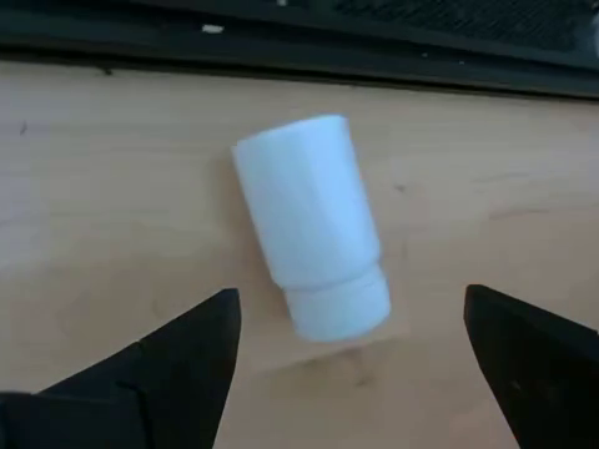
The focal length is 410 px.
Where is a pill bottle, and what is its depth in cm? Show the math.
Pixel: (312, 225)
Opposite edges: (286, 125), (342, 339)
Apparent size = sqrt((342 - 286)^2 + (339 - 125)^2) = 221 px
True size: about 7.4 cm
Depth = focal length * true size / apparent size = 410 * 7.4 / 221 = 13.7 cm
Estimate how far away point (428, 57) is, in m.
0.171
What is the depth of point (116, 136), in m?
0.131
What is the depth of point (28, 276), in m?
0.120
